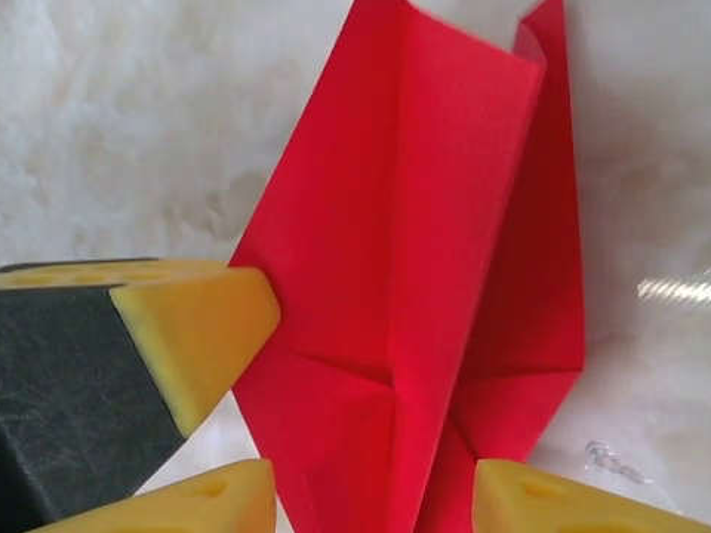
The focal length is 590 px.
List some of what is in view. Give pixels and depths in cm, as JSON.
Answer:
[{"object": "red paper", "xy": [402, 231], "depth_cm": 13.6}]

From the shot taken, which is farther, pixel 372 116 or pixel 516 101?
pixel 372 116

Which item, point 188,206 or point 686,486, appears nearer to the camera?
point 686,486

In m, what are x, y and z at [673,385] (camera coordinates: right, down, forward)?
(0.072, 0.027, 0.130)

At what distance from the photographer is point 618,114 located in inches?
5.49

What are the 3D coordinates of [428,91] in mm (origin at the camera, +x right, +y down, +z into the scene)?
(16, -38, 127)

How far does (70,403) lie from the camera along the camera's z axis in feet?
0.370

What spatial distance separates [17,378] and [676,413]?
0.453ft

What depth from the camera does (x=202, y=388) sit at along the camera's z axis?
0.122 metres

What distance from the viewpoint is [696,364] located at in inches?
4.98

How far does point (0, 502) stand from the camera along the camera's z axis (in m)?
0.113

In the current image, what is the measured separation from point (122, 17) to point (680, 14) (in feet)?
0.882

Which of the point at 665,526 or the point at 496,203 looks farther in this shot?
the point at 496,203

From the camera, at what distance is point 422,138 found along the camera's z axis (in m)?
0.129

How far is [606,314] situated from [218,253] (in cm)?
15.7

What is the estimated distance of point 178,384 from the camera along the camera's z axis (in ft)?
0.388

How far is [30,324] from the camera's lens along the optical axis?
11.1 cm

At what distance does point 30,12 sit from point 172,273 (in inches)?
13.64
